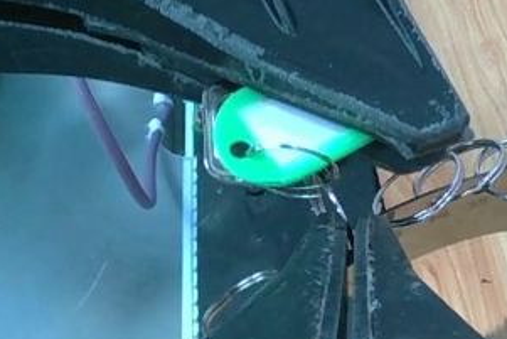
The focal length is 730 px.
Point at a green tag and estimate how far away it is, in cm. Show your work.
Position in the image: (277, 144)
Endpoints: (270, 186), (300, 109)
Apparent size = sqrt((300 - 270)^2 + (186 - 109)^2) = 83 px
Actual size ≈ 1.6 cm
Distance from the camera = focal length * actual size / apparent size = 730 * 1.6 / 83 = 14.1 cm
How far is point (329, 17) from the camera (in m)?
0.143
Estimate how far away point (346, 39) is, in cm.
14.1
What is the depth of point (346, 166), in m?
0.145
